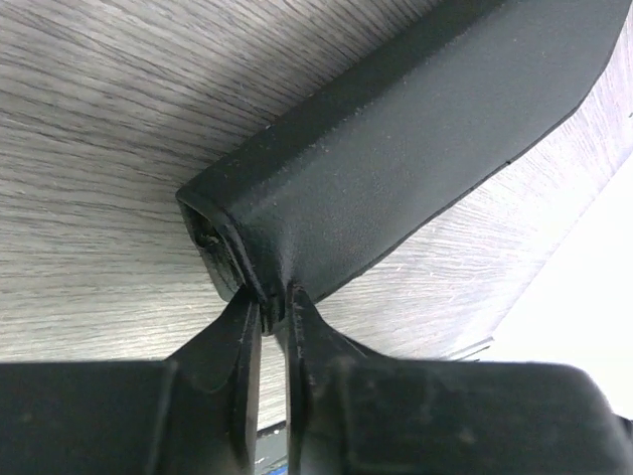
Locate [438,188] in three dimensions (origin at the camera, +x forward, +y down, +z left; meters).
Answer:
(0.185, -0.020, -0.050)

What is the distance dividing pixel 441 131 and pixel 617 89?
0.337 m

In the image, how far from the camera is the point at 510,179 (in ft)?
1.122

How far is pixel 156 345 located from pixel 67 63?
0.106 metres

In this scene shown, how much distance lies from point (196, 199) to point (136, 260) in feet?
0.101

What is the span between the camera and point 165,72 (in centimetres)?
10.4

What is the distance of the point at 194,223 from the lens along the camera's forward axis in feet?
0.412

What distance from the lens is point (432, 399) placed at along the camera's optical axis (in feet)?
0.108

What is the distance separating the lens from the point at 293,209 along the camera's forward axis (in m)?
0.129

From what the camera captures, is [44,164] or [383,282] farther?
[383,282]

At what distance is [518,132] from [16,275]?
21.2 centimetres

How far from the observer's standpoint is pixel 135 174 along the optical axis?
11.3 cm

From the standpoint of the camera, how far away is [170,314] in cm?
15.4

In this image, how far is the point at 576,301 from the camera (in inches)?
27.90

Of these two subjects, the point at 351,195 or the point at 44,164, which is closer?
the point at 44,164

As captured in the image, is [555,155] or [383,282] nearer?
[383,282]

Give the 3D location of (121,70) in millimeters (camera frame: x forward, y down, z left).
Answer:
(96, -38, 45)

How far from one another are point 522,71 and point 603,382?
0.671 meters

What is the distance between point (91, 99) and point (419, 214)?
13.2 centimetres

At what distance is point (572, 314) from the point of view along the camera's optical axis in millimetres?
712

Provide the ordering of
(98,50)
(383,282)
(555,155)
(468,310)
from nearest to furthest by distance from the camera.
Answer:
(98,50) < (383,282) < (555,155) < (468,310)

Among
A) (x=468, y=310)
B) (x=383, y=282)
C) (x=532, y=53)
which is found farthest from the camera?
(x=468, y=310)

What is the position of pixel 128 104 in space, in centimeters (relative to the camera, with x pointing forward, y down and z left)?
(10.1, -3.2, 4.6)
